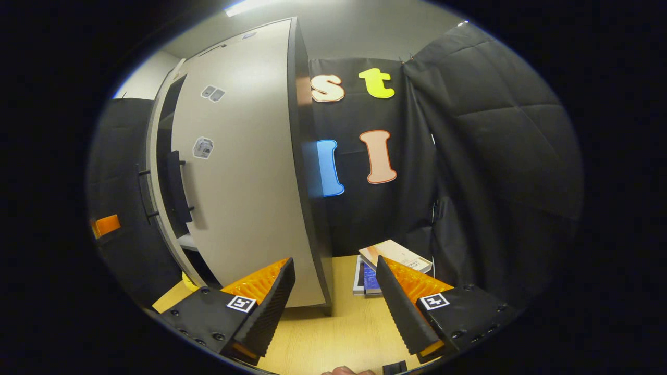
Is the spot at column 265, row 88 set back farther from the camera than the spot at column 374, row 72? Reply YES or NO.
NO
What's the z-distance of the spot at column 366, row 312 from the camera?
Roughly 39.8 cm.
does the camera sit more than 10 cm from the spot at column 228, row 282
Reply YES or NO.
YES
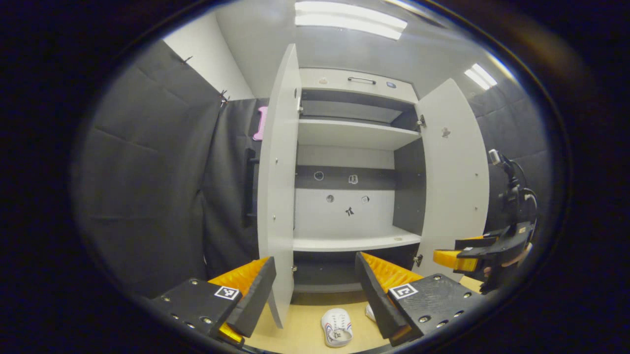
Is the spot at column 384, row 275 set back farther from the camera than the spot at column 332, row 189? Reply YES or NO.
NO
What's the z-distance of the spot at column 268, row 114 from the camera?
Roughly 21.4 cm.
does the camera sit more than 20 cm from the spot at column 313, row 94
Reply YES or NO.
YES
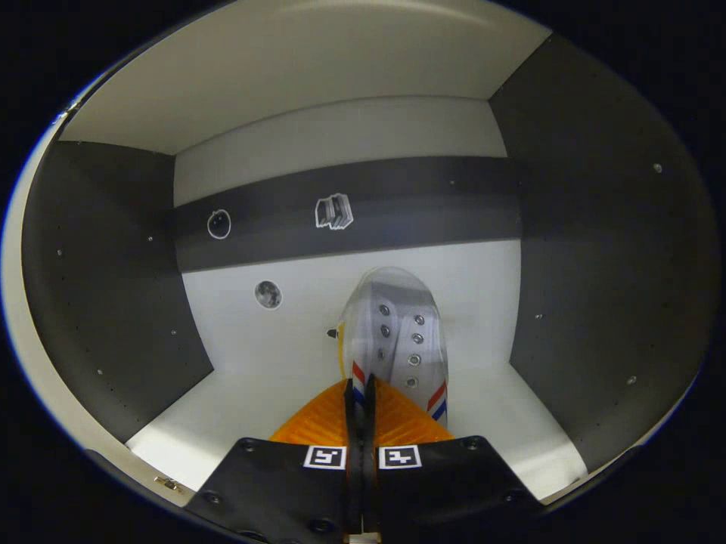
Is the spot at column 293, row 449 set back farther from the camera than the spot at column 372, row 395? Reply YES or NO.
NO
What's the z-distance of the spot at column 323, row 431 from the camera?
Roughly 8.0 cm.
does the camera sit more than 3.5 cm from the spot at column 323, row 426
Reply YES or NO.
YES
